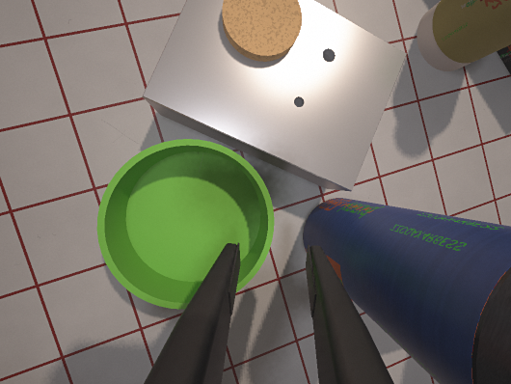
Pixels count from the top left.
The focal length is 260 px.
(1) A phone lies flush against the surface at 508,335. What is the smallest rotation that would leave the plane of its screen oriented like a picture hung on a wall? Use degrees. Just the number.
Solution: 45
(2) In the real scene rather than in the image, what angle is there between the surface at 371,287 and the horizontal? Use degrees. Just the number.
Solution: 90
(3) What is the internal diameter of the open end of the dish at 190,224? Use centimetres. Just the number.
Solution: 8.4
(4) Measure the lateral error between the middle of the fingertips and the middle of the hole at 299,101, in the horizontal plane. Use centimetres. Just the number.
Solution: 7.8
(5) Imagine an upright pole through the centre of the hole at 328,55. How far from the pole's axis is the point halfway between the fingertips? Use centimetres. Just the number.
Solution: 10.8
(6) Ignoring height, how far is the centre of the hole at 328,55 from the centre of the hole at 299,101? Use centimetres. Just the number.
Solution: 3.2
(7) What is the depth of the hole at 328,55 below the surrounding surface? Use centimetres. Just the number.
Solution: 0.6
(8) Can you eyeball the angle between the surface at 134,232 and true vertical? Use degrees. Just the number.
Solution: 90
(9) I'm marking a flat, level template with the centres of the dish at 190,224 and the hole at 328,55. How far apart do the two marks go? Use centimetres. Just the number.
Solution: 12.0
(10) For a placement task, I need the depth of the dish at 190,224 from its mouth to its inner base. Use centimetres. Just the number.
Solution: 2.7
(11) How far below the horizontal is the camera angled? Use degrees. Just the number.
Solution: 83
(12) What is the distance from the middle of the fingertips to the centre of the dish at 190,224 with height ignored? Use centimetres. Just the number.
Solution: 4.0
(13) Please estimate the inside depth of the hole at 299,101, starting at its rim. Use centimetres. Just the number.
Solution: 1.2
